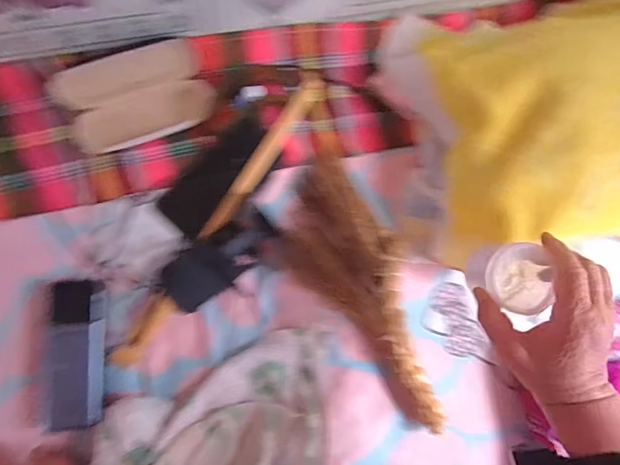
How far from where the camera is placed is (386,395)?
0.498m

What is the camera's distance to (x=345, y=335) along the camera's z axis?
494 mm

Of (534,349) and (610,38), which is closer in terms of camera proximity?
(534,349)

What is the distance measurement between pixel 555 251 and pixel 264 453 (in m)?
0.371

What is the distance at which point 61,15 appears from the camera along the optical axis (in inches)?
16.20

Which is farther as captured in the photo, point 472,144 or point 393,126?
point 393,126

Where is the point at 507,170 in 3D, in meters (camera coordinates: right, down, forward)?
(0.227, -0.072, 0.452)

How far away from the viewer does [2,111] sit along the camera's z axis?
45.2 cm

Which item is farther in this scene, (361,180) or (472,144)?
(361,180)

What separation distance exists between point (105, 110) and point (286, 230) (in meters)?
0.261

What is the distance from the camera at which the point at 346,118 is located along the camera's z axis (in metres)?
0.539

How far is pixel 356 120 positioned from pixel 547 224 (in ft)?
0.881

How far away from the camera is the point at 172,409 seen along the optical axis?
45.1 cm

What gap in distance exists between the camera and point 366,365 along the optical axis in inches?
19.56

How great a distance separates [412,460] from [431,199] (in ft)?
1.112

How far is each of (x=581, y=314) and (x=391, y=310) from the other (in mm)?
217

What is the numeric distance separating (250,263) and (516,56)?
0.394 metres

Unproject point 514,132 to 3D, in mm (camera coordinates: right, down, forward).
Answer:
(232, -113, 445)

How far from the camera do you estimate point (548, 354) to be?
0.323m

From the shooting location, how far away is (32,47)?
42.7 cm

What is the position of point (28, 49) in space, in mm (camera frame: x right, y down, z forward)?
(-307, -199, 428)
